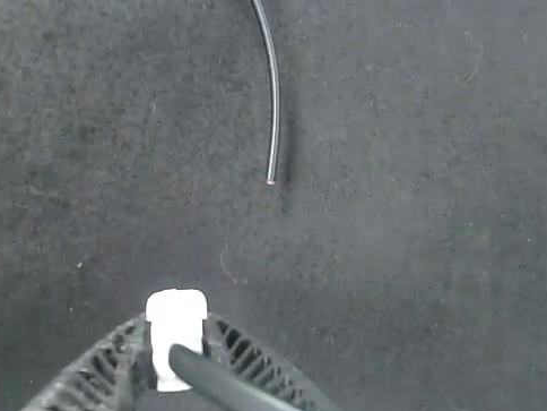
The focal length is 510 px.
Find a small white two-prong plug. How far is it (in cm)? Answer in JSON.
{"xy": [174, 331], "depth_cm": 12.6}
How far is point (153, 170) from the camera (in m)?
0.19
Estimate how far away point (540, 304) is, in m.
0.19
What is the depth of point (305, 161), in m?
0.19
